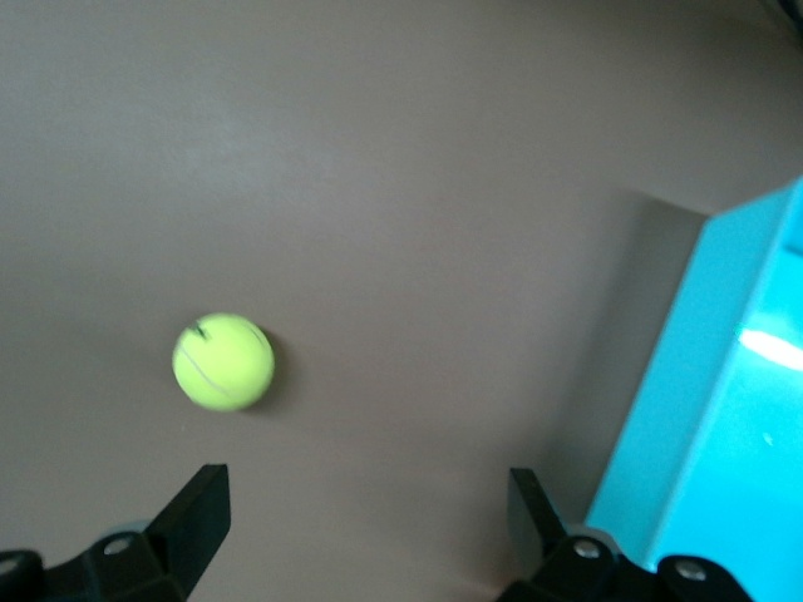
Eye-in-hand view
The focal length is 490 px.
> For a straight-on approach to the tennis ball, what lateral and vertical repositioning does the gripper need first?
Move the gripper 4.3 inches left and 0.0 inches up.
> I'd like the distance from the camera to the tennis ball.
The tennis ball sits about 12.7 inches away.
